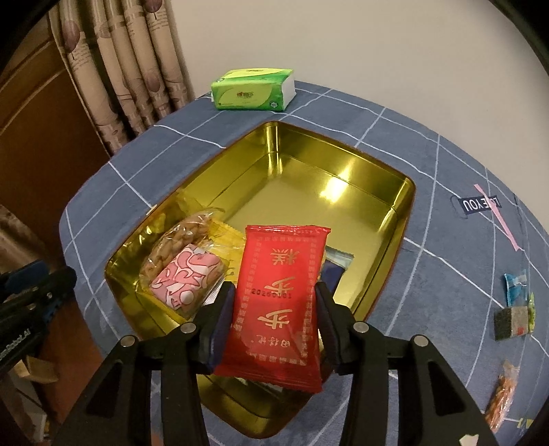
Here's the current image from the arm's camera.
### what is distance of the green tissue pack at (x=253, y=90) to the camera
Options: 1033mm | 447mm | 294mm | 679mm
294mm

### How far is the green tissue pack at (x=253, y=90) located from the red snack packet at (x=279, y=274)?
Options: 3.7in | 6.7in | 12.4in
12.4in

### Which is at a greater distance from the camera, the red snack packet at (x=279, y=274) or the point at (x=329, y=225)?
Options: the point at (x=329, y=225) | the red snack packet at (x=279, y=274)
the point at (x=329, y=225)

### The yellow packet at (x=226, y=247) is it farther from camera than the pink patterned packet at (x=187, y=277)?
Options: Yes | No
Yes

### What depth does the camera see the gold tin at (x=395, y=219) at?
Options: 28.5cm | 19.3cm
19.3cm

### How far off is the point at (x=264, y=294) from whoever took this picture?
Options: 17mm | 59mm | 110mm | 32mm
110mm

